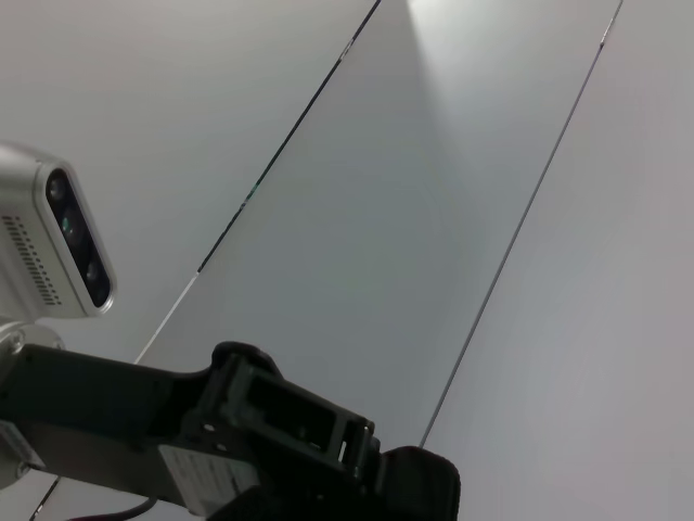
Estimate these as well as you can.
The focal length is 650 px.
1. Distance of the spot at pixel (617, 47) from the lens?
roughly 30.1 inches
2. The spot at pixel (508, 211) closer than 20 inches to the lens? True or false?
false
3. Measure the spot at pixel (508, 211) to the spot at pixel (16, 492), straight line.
roughly 24.7 inches
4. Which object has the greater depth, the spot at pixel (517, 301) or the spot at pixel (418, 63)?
the spot at pixel (418, 63)
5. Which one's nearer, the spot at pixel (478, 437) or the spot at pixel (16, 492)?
the spot at pixel (478, 437)
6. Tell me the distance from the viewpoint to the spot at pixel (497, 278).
roughly 25.7 inches
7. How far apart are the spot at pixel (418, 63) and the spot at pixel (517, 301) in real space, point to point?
roughly 17.5 inches
